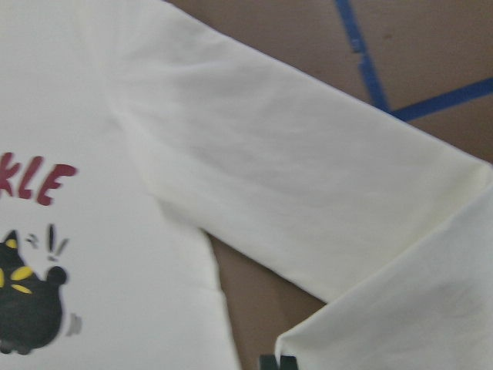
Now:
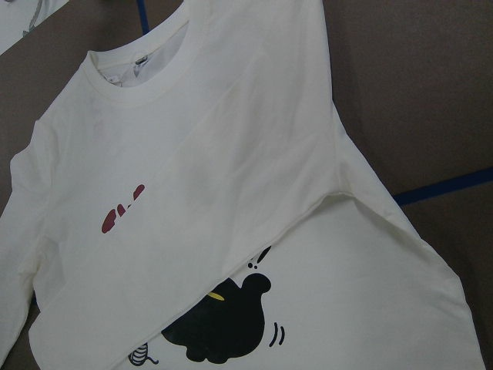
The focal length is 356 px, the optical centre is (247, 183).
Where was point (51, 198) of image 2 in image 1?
out of view
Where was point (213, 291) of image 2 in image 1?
[20, 284]
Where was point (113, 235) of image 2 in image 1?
out of view
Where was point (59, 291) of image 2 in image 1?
out of view
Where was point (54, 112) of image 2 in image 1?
out of view
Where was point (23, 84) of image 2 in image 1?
out of view
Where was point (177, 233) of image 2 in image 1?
out of view
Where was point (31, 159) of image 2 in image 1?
out of view
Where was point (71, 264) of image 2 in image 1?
out of view
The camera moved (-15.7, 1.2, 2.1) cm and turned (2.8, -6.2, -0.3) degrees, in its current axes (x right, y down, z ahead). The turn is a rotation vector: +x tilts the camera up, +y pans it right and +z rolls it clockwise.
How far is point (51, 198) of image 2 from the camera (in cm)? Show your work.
Match in image 1: out of view, so can't triangulate
Depth by eye ≈ 48.1 cm
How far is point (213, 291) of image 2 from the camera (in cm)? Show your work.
Match in image 1: (20, 284)
Lens distortion: small
Without the rotation = (20, 284) rotated by (-2.8, 6.2, 0.3) degrees = (68, 295)
Shift in x = 68 − 213 = -145 px
Pixels from centre = 68 − 247 = -179 px
Depth = (focal length × move right − pixels from centre × move ahead) ÷ shift = (356 × (-15.7) − (-179) × 2.1) ÷ (-145) = (-5589.2 − (-375.9)) ÷ (-145) = -5213.3 ÷ (-145) = 36.0 cm
